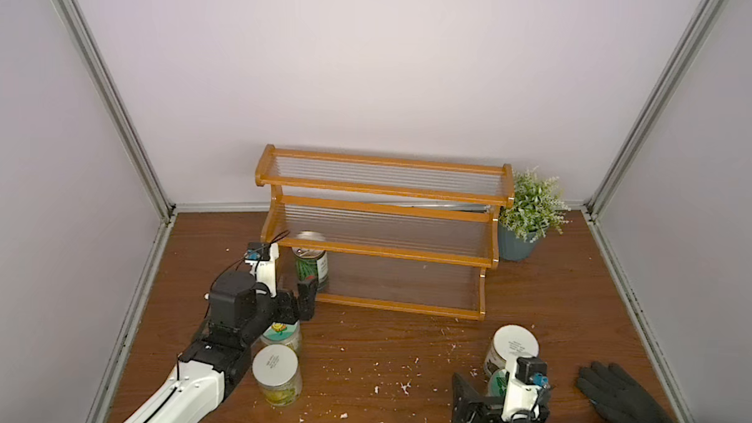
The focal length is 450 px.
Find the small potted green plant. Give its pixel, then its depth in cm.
(538, 210), 98.1 cm
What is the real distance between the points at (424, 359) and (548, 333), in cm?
28.2
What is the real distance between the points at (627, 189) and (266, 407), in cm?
101.6
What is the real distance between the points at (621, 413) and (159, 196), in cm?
117.8
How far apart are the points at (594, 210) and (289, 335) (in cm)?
90.5
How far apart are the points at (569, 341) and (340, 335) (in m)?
0.498
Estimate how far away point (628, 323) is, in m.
1.051
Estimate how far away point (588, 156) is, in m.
1.143
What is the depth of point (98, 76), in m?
0.940
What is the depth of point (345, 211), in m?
0.998
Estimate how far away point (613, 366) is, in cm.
92.9
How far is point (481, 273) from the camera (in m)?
1.026
